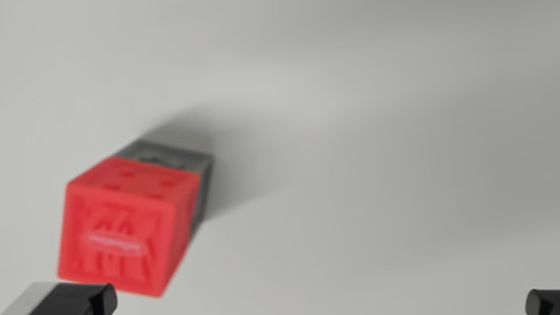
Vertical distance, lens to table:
34.8 cm
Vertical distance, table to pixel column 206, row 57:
0.0 cm
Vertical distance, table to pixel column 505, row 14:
0.0 cm
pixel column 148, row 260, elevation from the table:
10.5 cm
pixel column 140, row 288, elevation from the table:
10.5 cm
